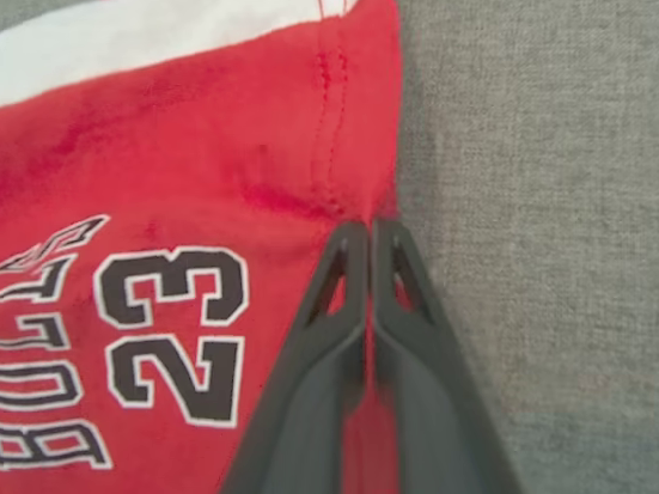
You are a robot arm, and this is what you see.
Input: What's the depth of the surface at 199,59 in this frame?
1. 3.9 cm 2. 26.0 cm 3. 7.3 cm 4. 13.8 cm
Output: 4
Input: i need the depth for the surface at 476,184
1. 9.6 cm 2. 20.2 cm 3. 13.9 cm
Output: 3
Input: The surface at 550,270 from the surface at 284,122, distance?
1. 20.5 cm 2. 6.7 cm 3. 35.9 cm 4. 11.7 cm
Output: 2
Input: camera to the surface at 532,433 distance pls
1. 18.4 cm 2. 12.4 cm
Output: 2
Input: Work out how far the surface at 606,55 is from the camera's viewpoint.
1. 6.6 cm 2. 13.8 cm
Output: 2
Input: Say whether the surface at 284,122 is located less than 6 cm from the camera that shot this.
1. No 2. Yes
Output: 1
